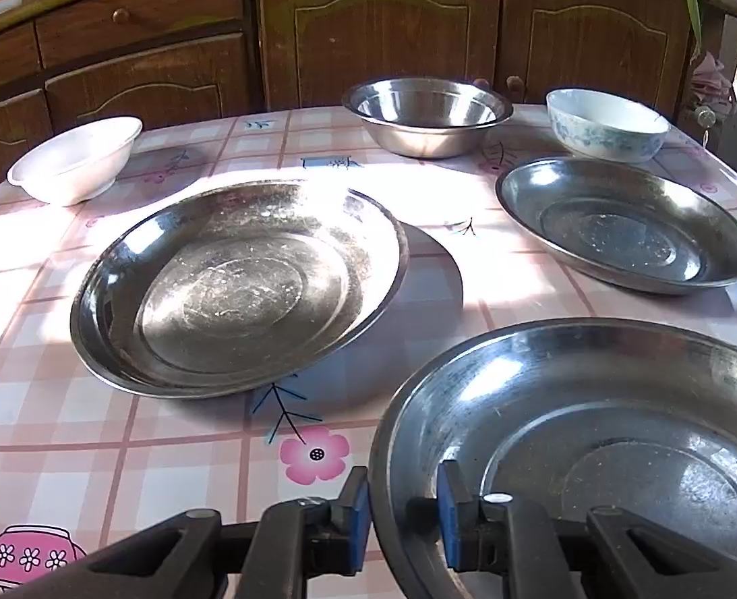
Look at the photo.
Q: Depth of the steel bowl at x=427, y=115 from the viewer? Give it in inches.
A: I'd estimate 20.8 inches.
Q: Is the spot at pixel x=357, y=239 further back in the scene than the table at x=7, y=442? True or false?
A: True.
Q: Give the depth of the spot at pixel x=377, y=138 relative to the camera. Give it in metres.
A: Roughly 0.478 metres from the viewpoint.
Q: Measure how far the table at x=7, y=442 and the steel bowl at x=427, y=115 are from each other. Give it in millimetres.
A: Straight line: 493 millimetres.
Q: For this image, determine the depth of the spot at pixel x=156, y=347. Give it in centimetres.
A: I'd say 28.7 centimetres.
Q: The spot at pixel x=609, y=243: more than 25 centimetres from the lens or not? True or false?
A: True.
